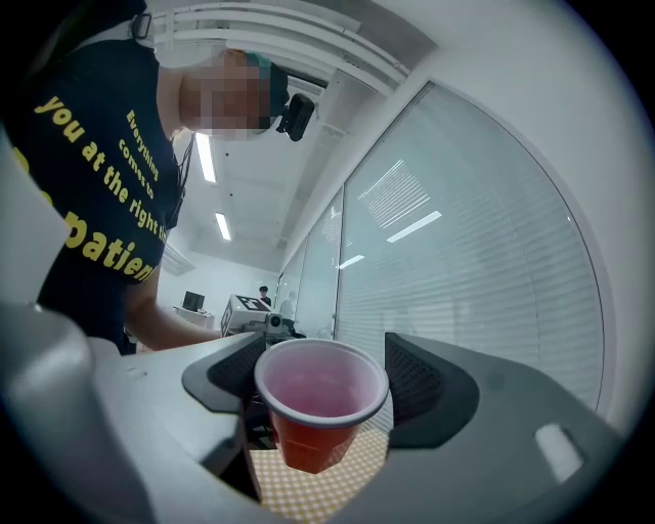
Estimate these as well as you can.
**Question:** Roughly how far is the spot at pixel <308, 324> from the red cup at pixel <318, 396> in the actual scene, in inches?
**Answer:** Looks like 55.4 inches.

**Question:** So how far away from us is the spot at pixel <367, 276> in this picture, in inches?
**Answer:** The depth is 31.2 inches.

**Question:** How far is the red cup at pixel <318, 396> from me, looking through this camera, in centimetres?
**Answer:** Looks like 8.7 centimetres.

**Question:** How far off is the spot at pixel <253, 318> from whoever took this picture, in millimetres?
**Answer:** Looks like 219 millimetres.

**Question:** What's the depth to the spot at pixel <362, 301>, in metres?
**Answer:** It's roughly 0.777 metres from the lens.

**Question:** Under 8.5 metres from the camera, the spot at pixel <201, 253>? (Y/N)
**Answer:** Y

